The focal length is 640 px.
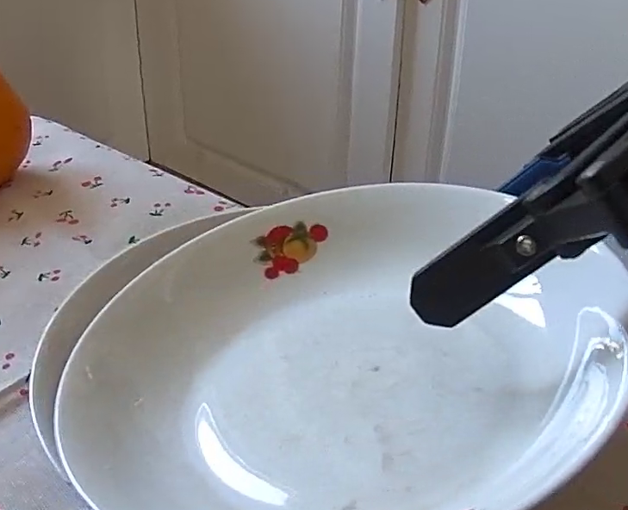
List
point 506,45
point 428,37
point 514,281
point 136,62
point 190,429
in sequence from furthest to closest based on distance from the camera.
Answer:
point 136,62
point 428,37
point 506,45
point 190,429
point 514,281

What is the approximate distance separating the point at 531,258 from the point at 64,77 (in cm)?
121.0

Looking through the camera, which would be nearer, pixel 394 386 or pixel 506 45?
pixel 394 386

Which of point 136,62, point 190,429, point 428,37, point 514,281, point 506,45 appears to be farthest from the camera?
point 136,62

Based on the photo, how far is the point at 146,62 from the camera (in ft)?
4.230

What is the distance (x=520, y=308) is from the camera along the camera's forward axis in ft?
0.656

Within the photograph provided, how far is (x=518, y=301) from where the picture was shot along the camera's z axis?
0.200 m

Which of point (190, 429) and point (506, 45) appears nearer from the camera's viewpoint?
point (190, 429)

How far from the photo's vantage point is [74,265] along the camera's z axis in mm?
306

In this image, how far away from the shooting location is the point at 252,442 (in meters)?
0.174

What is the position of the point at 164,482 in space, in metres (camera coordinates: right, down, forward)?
(-0.040, 0.059, 0.158)

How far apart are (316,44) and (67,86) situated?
1.751 feet

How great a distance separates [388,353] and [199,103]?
1115mm

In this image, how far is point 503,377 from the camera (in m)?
0.187

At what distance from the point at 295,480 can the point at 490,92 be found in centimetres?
75.4

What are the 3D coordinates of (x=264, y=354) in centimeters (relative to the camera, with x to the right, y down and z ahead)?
(-1.6, 3.2, 20.6)

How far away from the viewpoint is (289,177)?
114.9cm

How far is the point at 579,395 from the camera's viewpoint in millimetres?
157

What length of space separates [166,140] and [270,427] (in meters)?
1.260

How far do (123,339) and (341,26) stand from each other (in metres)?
0.821

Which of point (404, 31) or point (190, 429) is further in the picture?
point (404, 31)

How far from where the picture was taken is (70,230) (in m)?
0.337

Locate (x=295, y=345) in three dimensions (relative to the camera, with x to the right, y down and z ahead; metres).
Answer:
(-0.006, 0.030, 0.209)
